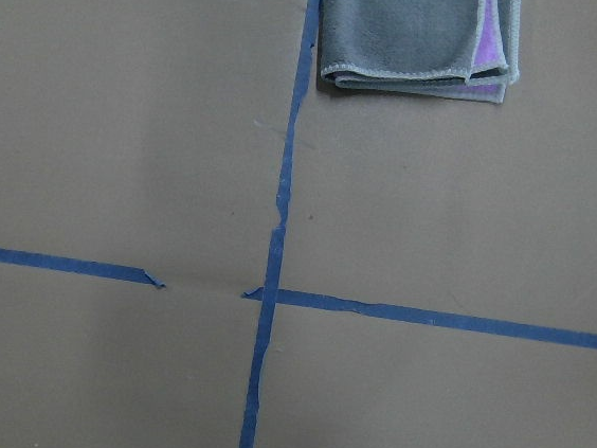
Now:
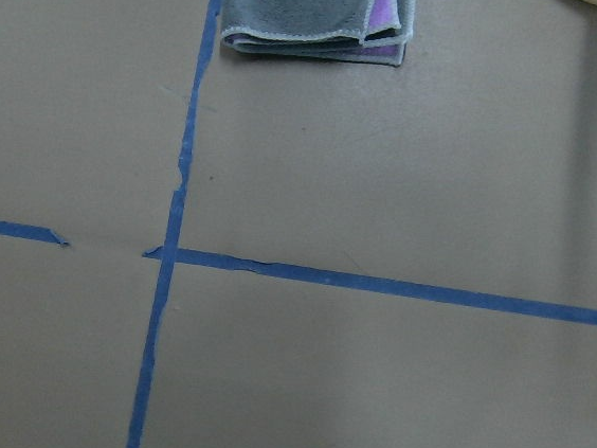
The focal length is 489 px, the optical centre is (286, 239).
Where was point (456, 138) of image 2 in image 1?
[558, 177]
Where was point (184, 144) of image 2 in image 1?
[282, 182]
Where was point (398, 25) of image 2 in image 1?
[505, 65]
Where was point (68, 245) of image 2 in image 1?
[164, 286]
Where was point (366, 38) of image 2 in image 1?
[471, 77]
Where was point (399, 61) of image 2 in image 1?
[501, 100]
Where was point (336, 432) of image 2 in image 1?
out of view
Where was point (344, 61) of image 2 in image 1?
[444, 98]
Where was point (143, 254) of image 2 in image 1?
[243, 295]
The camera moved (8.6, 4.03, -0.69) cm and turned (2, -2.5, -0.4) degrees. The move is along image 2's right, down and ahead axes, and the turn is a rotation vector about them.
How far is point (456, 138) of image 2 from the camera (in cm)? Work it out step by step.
In image 1: (558, 177)
Lens distortion: small
With the camera's turn undone = (558, 177) rotated by (-2, 2.5, 0.4) degrees = (586, 195)
Disparity in x = 586 - 456 = 130 px
Pixels from centre = 586 - 286 = 300 px
Depth = (focal length × move right - pixels from centre × move ahead) / disparity = (489 × 8.6 - 300 × (-0.69)) / 130 = (4205.4 - (-207)) / 130 = 4412.4 / 130 = 33.9 cm
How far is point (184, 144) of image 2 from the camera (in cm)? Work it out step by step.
In image 1: (282, 182)
Lens distortion: small
With the camera's turn undone = (282, 182) rotated by (-2, 2.5, 0.4) degrees = (304, 199)
Disparity in x = 304 - 184 = 120 px
Pixels from centre = 304 - 286 = 18 px
Depth = (focal length × move right - pixels from centre × move ahead) / disparity = (489 × 8.6 - 18 × (-0.69)) / 120 = (4205.4 - (-12.42)) / 120 = 4217.82 / 120 = 35.1 cm
